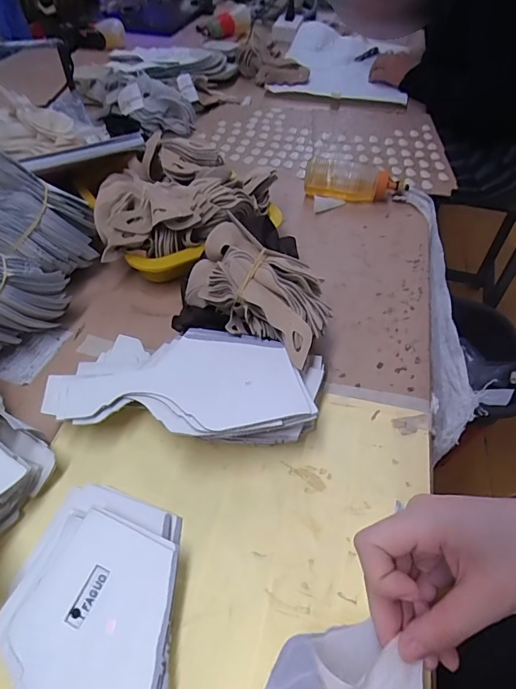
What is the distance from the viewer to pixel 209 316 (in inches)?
17.08

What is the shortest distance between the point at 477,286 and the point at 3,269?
1.48 m

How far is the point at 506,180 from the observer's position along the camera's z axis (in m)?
0.99

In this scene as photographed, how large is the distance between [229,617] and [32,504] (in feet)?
0.57

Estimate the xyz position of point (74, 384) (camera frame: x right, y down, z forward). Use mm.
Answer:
(-155, 34, 370)

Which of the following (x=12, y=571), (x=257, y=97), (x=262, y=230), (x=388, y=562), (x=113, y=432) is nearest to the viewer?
(x=388, y=562)

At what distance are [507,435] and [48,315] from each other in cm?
119.9

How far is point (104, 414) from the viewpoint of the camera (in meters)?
0.35

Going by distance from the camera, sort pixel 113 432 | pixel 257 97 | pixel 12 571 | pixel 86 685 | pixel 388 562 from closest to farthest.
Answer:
pixel 388 562 < pixel 86 685 < pixel 12 571 < pixel 113 432 < pixel 257 97

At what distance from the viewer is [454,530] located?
22.7 cm

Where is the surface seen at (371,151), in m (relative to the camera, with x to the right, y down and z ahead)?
(0.204, -0.346, 0.783)

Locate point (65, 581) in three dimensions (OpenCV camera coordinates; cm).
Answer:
(-12.4, 15.3, 28.2)

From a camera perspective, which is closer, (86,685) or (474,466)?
(86,685)

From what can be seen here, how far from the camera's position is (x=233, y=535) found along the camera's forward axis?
326mm

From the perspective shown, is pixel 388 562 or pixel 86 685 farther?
pixel 86 685

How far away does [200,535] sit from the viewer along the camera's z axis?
0.33m

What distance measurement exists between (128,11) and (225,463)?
58.60 inches

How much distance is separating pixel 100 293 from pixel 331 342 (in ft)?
0.86

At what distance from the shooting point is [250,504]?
0.34 metres

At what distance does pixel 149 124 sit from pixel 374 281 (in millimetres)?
568

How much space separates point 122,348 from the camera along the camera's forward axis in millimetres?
411

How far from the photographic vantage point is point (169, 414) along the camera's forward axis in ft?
1.12

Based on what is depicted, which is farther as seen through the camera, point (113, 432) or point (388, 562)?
point (113, 432)
